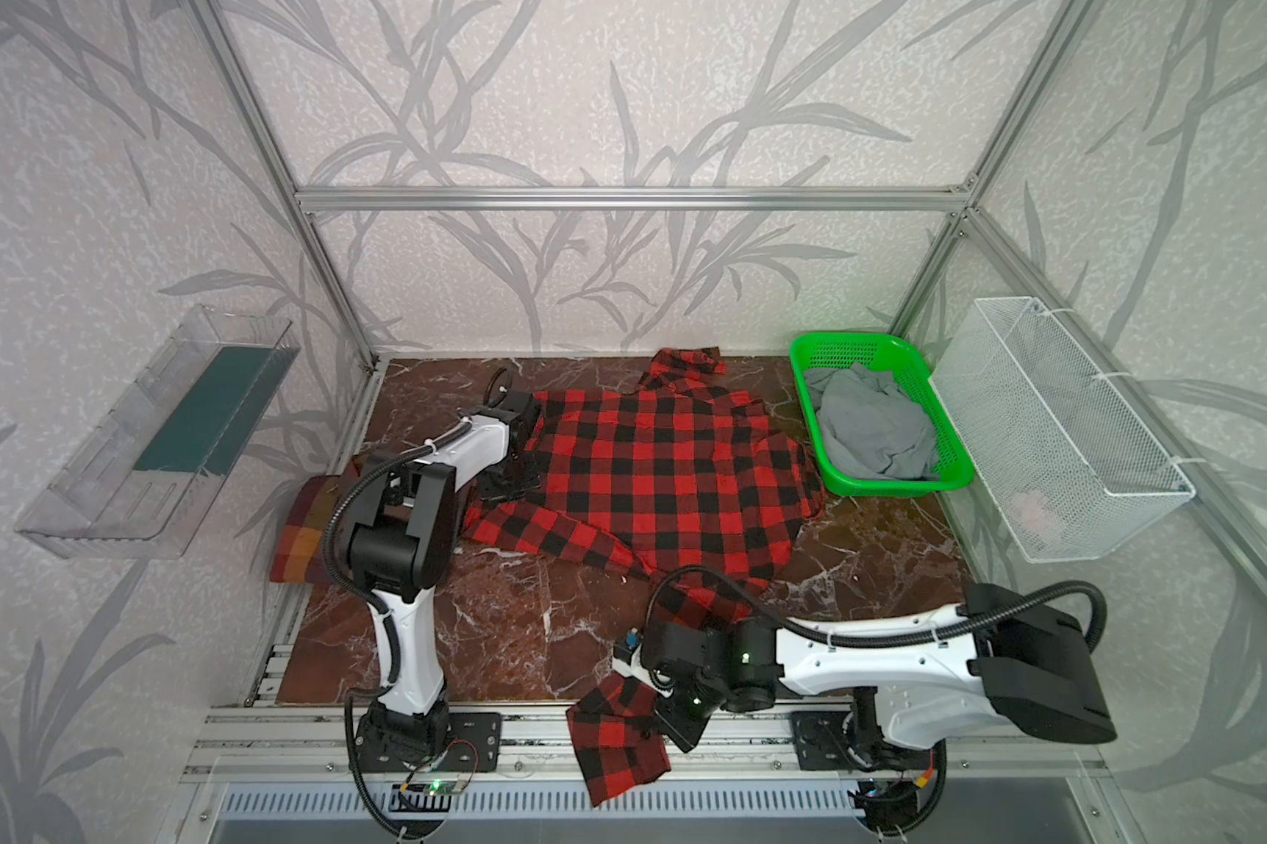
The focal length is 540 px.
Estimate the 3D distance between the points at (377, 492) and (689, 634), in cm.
37.6
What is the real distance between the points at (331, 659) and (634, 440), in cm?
63.4
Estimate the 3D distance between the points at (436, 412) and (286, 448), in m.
0.283
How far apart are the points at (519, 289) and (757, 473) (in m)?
0.616
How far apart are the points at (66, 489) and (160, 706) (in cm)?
32.5
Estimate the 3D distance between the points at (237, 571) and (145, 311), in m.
0.419
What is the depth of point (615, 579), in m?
0.914
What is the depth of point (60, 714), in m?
0.574
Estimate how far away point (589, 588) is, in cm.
90.5
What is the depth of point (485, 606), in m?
0.885
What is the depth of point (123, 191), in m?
0.651
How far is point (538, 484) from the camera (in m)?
0.914
